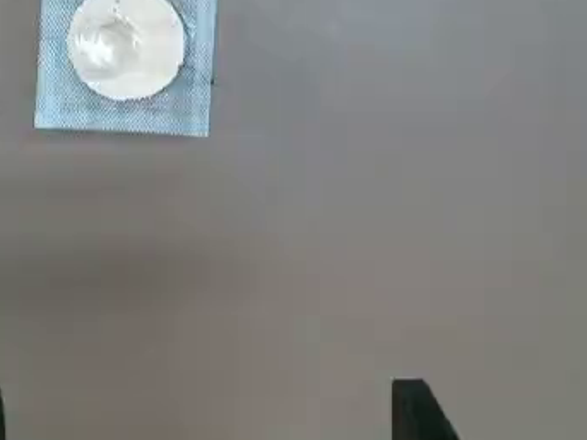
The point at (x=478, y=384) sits 684 mm from the camera.
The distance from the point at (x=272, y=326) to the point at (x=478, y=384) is 212 mm.
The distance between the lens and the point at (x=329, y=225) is 632 mm.
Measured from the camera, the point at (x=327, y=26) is 591 mm away.
